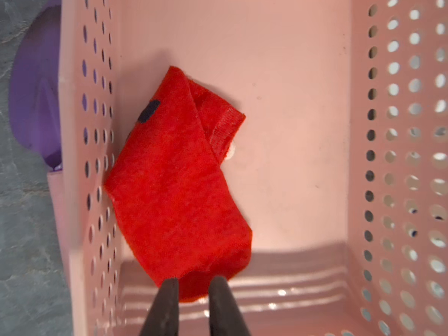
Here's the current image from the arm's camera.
The gap between the jaw tips and the pink perforated plastic basket at (x=404, y=122) is about 7.1 inches.
